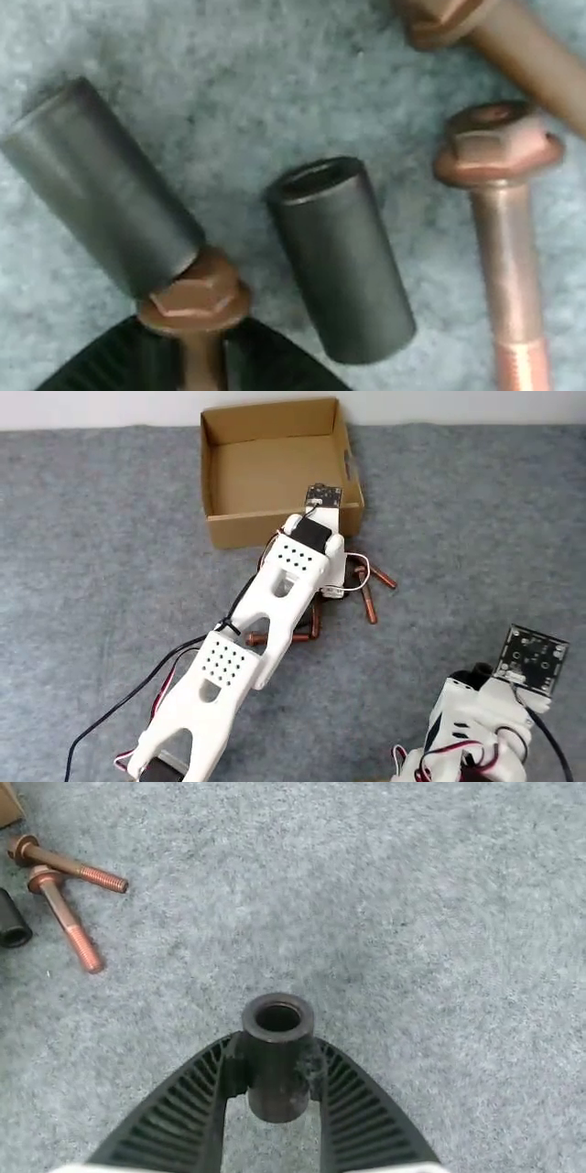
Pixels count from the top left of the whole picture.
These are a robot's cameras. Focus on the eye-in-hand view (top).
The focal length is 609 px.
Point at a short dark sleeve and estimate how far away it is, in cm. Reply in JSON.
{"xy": [339, 260], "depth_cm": 10.3}
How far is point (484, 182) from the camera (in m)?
0.103
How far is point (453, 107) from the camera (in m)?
0.112
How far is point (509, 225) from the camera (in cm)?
10.8
